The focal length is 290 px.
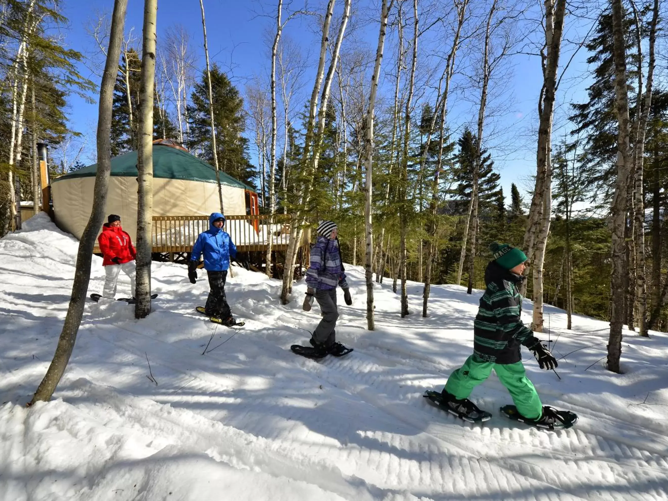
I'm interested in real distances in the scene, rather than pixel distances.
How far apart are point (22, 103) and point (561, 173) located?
18122mm

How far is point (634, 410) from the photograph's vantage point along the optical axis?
288 cm

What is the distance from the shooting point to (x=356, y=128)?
14.4m

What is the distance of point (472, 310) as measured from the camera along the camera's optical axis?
8.30 m

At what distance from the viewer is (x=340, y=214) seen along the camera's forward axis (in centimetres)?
720

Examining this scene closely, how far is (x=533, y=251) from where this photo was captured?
6.13 metres

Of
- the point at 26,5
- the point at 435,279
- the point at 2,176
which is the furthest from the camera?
the point at 435,279

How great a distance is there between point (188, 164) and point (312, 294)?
1265cm

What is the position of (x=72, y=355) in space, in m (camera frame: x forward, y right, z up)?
(3.34, -3.01, -1.21)

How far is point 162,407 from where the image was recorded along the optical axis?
2495 millimetres

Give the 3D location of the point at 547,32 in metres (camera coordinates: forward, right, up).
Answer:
(5.55, 4.09, 4.18)

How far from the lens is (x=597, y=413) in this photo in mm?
2889

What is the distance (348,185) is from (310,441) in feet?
22.1

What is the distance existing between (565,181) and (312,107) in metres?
8.20

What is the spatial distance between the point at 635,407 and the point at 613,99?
10.9m

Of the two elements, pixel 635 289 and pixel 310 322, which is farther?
pixel 635 289

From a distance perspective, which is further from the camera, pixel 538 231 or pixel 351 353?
pixel 538 231

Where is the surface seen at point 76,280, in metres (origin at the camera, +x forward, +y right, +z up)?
(2.45, -2.16, -0.25)

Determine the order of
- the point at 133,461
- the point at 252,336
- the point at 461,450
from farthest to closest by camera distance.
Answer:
the point at 252,336
the point at 461,450
the point at 133,461

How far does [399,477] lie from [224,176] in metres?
14.9

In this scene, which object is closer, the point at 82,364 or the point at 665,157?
the point at 82,364

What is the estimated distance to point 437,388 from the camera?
3219 mm

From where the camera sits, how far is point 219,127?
19.2 m
